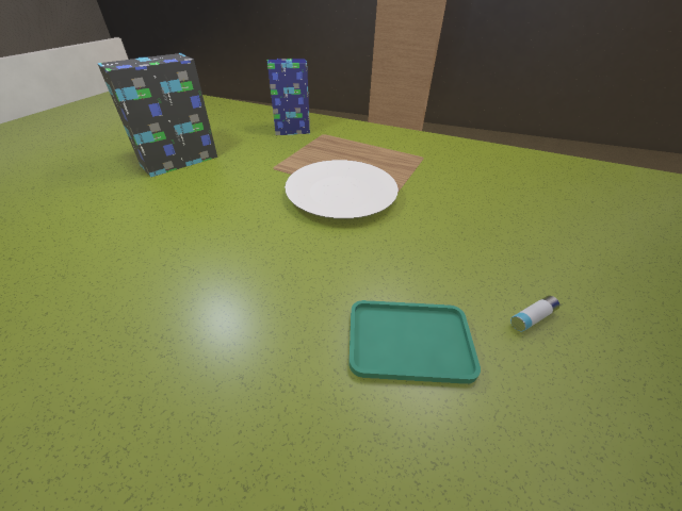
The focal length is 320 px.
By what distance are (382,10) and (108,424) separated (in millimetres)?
2410

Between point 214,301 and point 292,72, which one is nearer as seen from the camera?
point 214,301

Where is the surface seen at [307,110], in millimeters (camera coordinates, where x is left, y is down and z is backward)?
(86, -372, -831)

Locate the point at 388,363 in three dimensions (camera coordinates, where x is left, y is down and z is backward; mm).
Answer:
(-54, 124, -372)

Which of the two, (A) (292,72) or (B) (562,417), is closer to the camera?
(B) (562,417)

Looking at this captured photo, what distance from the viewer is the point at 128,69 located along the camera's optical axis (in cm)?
56.5

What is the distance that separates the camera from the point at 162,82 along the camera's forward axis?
0.608 meters

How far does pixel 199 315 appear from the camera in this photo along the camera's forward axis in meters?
0.419

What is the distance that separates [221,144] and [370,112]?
6.055 ft

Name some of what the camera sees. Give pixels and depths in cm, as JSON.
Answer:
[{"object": "tray", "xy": [411, 343], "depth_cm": 39.2}, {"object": "battery", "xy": [535, 313], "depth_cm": 40.8}, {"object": "box", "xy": [289, 96], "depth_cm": 80.1}, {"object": "plate", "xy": [341, 188], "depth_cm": 65.3}]

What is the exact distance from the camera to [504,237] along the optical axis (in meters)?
0.555

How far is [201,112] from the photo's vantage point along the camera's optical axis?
681 mm

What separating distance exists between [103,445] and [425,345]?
1.126 feet

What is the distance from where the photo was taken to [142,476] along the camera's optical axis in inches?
11.34

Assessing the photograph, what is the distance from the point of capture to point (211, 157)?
29.33 inches

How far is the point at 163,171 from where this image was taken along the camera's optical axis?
691 mm

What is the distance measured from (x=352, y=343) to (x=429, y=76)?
7.290 feet

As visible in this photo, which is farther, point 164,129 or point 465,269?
point 164,129
